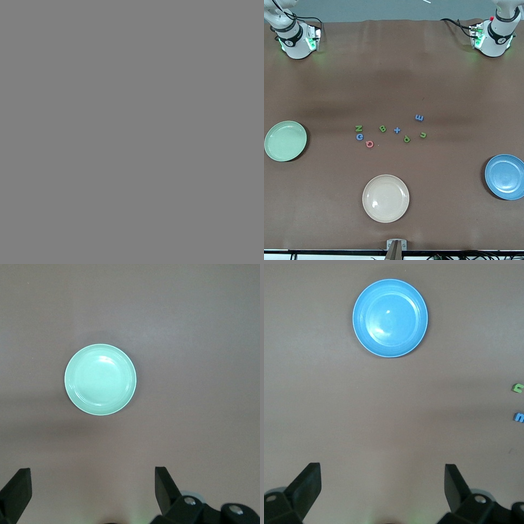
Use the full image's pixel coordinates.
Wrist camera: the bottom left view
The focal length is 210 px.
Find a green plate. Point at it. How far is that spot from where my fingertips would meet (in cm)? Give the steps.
Where the fingertips would meet: at (93, 471), depth ≈ 16.4 cm
Green plate: at (101, 379), depth ≈ 59.8 cm
Forward = object depth - fingertip depth = 59.8 - 16.4 = 43.4 cm
Right of the fingertips ≈ -0.6 cm
Down from the fingertips ≈ -10.5 cm
Straight-line distance = √(forward² + right² + down²) = √(43.4² + (-0.6)² + (-10.5)²) = 44.7 cm
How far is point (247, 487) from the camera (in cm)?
65.4
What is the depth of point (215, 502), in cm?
66.4
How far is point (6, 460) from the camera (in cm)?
64.4
